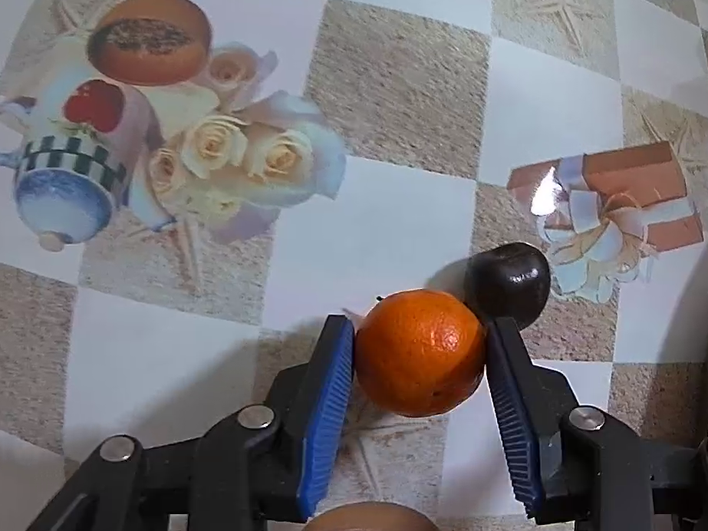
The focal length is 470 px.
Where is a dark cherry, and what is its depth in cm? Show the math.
Pixel: (508, 275)
Opposite edges: (465, 274), (550, 291)
Size in the image = sqrt((550 - 465)**2 + (291 - 274)**2) = 87 px
True size ~ 2.8 cm
Distance = focal length * true size / size in the image = 470 * 2.8 / 87 = 15.1 cm
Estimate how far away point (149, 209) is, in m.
0.136
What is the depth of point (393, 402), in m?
0.110
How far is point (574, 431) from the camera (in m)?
0.070
